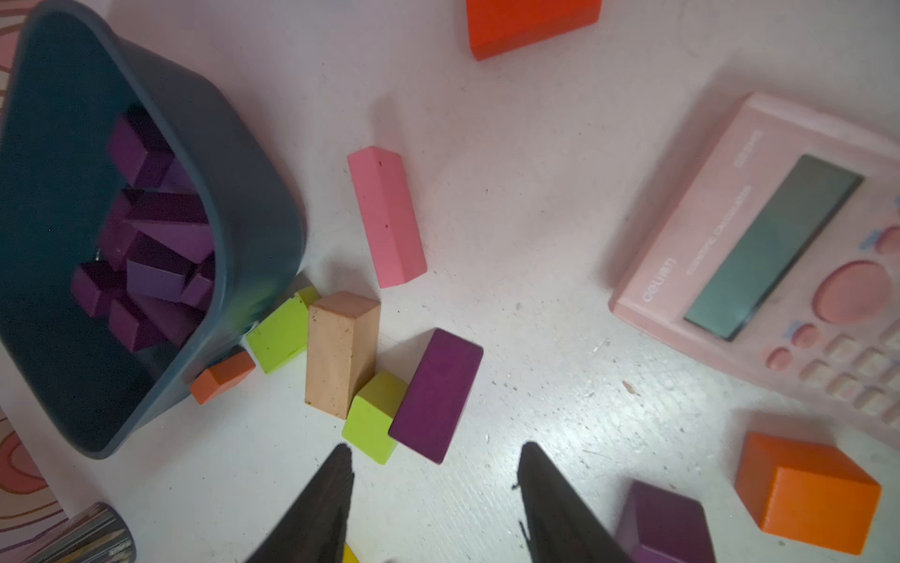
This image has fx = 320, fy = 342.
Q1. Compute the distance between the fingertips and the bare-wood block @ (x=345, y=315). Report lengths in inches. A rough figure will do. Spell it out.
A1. four inches

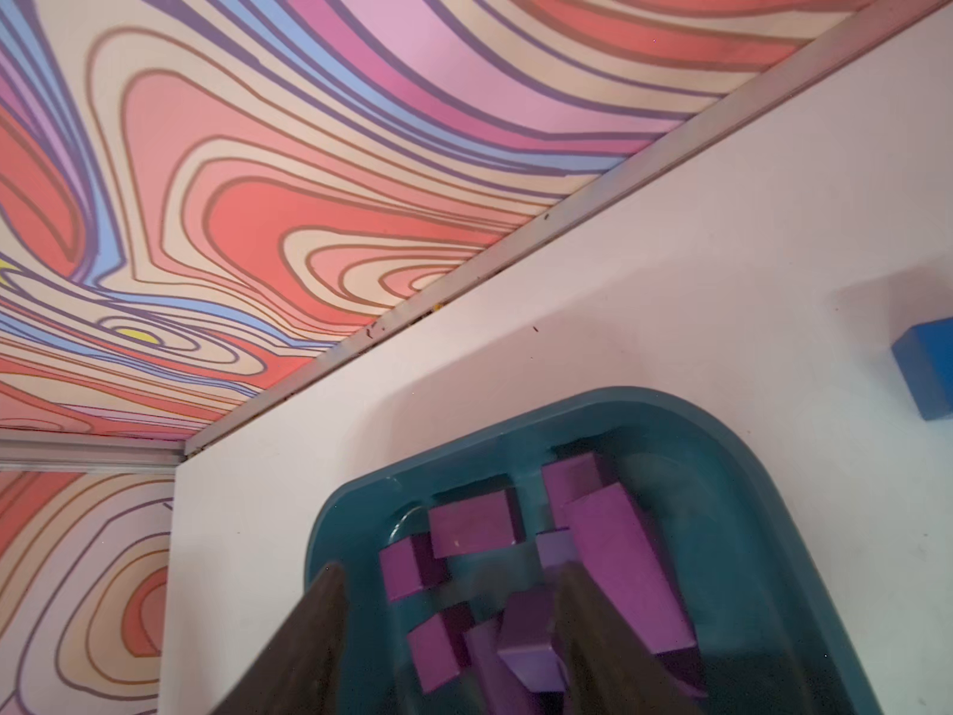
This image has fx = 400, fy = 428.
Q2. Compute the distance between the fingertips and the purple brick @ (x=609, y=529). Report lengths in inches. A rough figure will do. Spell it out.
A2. four inches

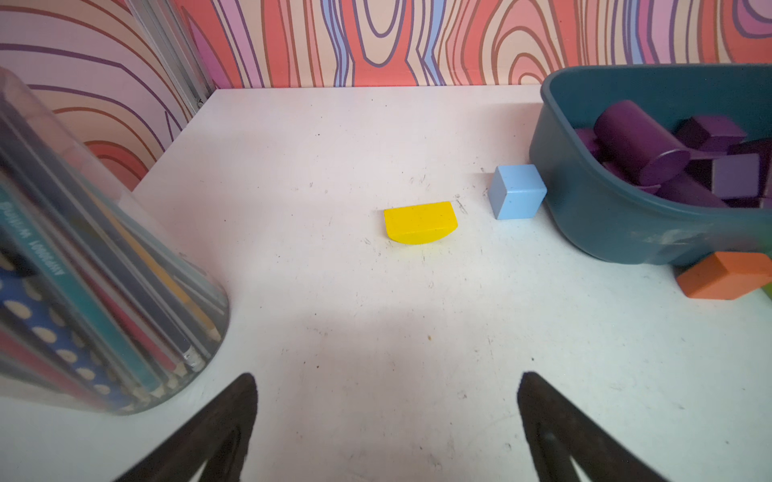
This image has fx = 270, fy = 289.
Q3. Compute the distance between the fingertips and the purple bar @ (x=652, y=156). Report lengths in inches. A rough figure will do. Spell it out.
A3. nine inches

